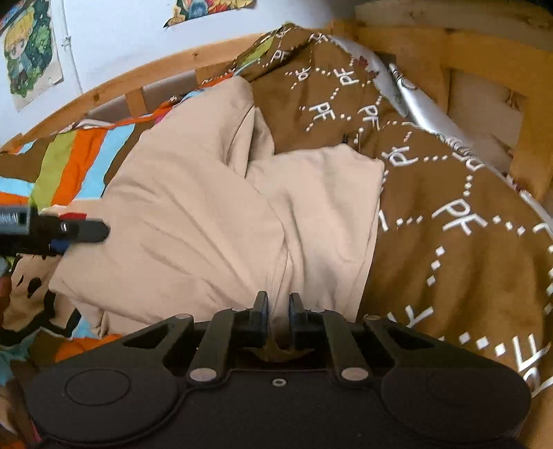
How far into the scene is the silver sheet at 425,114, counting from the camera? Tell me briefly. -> Maybe 24.8 centimetres.
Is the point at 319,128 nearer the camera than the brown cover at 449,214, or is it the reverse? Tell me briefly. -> The brown cover at 449,214, I think.
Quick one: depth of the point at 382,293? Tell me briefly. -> Around 13.3 centimetres.
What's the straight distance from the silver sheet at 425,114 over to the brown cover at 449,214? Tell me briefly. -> Looks like 18.9 centimetres.
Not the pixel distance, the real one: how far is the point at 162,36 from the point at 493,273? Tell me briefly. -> Roughly 76.1 centimetres.
